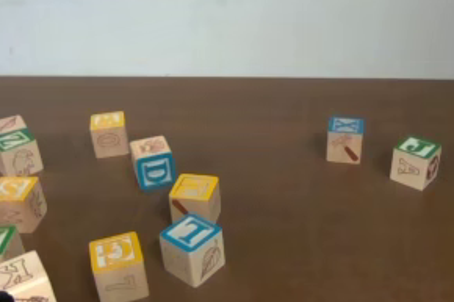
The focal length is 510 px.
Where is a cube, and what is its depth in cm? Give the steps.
Position in the image: (118, 257)
Opposite edges: (110, 236), (126, 300)
Apparent size = √((126 - 110)² + (300 - 236)²) = 66 px
Actual size ≈ 4.1 cm
Distance = focal length × actual size / apparent size = 510 × 4.1 / 66 = 31.7 cm
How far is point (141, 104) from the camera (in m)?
0.581
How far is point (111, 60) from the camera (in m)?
0.640
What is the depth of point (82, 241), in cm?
37.4
